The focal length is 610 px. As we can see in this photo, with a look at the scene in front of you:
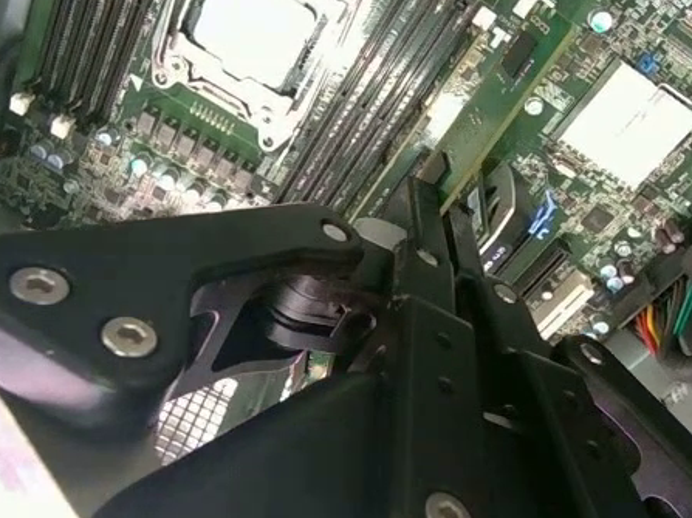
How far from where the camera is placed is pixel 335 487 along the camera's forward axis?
7.0 centimetres

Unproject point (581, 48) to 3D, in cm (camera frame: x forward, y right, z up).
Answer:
(24.8, 9.9, 8.8)

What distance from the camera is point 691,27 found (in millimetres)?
238

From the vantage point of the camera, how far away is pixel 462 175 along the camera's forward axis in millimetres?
154

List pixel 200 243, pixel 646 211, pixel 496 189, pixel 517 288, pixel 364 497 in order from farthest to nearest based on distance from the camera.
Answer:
pixel 517 288
pixel 646 211
pixel 496 189
pixel 200 243
pixel 364 497

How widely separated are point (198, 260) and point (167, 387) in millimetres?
23

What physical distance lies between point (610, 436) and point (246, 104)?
23.4 centimetres

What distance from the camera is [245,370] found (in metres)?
0.105

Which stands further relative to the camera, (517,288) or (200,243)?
(517,288)

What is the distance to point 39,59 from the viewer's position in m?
0.287

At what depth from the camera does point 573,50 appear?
25.0cm

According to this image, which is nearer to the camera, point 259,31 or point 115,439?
point 115,439

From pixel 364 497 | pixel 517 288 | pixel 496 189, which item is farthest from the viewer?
pixel 517 288

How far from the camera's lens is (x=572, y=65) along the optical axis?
0.832 ft

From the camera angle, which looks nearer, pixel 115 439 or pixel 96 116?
pixel 115 439

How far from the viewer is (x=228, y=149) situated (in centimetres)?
30.2

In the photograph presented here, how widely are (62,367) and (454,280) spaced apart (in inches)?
2.97

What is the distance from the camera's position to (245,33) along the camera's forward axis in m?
0.262

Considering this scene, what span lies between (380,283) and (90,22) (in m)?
0.225

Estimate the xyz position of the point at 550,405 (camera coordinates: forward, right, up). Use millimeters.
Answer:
(88, 30, -21)

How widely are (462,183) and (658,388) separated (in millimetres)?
187

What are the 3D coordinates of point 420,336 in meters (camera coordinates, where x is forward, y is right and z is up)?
(0.090, 0.011, -0.011)

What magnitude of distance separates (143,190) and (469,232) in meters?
0.221
